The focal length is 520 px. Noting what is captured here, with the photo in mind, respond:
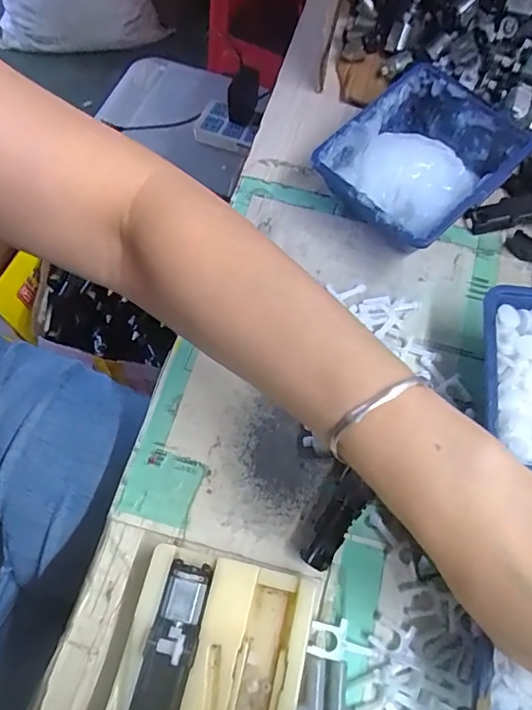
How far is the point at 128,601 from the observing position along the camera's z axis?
27.8 cm

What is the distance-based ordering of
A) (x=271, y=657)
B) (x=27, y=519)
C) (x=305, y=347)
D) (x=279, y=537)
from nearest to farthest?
1. (x=305, y=347)
2. (x=271, y=657)
3. (x=279, y=537)
4. (x=27, y=519)

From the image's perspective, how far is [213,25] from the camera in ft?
4.21

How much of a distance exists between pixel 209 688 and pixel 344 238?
31.1cm

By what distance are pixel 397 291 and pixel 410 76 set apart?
163mm

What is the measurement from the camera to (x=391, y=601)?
0.922 ft

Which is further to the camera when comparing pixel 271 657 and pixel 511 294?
pixel 511 294

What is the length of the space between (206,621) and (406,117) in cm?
39.1

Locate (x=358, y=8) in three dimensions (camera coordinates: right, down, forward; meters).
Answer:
(0.087, -0.326, 0.502)

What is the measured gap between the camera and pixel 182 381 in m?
0.34

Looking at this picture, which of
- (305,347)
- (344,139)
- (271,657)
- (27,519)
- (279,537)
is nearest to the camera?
(305,347)

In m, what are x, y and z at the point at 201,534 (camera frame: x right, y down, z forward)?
(-0.038, 0.105, 0.296)

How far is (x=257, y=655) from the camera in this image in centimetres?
25.7

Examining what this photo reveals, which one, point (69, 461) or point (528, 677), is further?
point (69, 461)

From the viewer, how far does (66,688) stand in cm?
25.9

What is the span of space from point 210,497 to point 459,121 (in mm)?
334

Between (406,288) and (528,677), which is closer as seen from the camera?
(528,677)

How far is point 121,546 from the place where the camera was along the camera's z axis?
0.957 ft

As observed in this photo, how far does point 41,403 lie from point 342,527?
0.767 feet

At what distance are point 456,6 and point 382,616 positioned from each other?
1.535 feet

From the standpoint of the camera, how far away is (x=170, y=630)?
0.25 meters

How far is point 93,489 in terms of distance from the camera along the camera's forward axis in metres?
0.34

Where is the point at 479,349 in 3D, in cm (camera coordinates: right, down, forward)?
(14.7, -0.4, 35.3)
